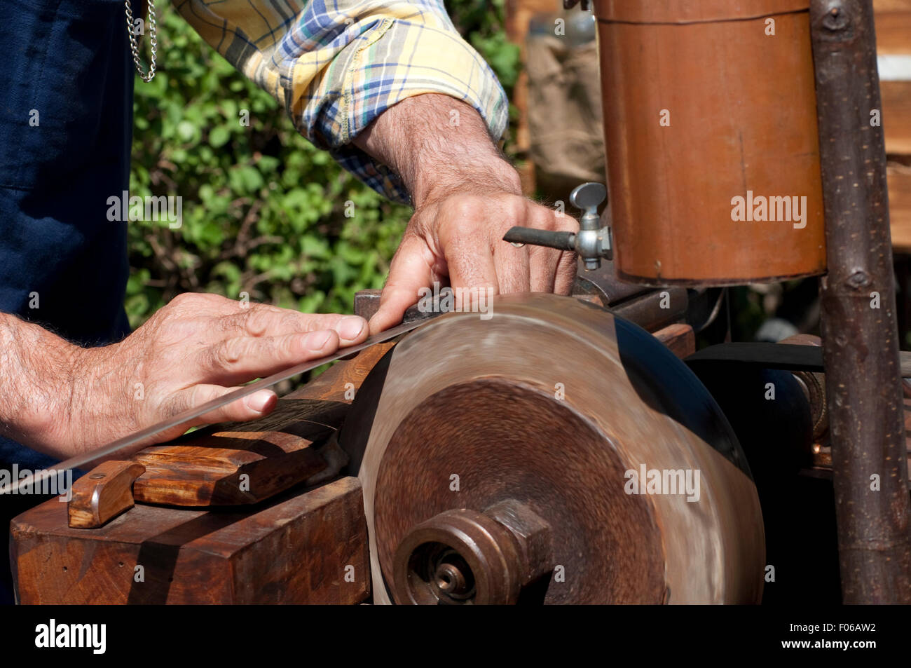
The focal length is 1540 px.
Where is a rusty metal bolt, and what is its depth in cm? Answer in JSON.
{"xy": [473, 556], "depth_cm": 79.7}
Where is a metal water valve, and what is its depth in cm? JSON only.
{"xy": [574, 242], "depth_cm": 83.6}
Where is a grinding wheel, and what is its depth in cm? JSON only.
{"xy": [549, 466], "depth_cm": 81.6}
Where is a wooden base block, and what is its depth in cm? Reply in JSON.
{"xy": [201, 553], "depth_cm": 80.3}
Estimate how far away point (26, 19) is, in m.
1.153
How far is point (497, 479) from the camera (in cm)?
83.6
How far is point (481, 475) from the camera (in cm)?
84.0
